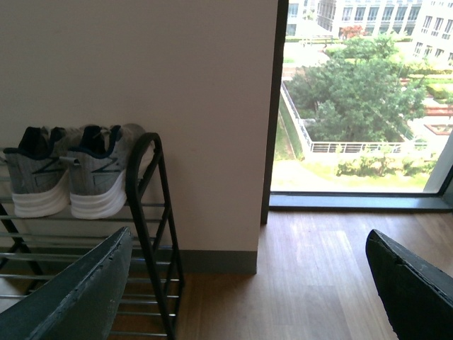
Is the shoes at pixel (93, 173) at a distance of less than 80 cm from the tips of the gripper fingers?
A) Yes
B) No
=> A) Yes
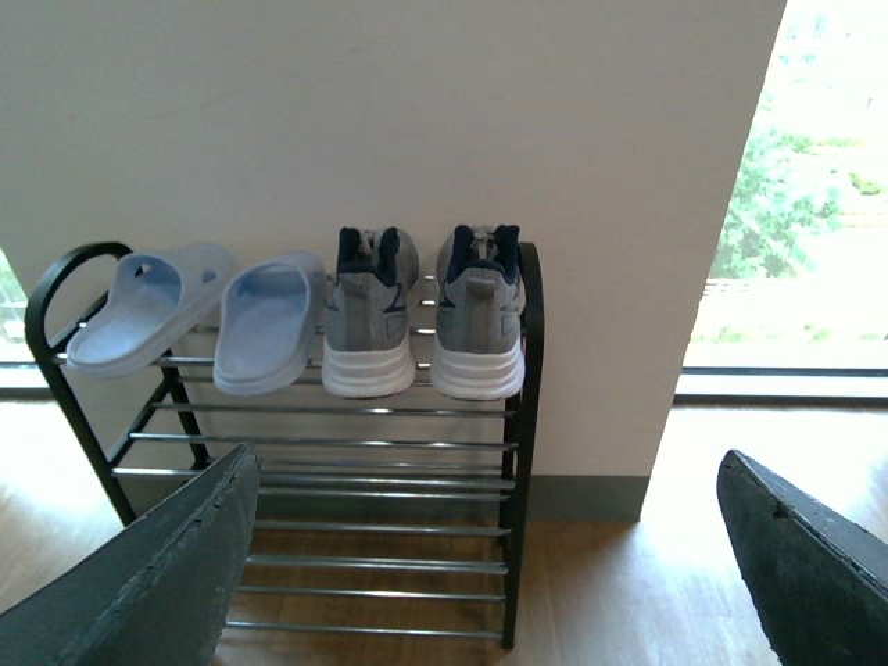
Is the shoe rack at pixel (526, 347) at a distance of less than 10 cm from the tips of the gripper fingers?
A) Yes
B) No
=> B) No
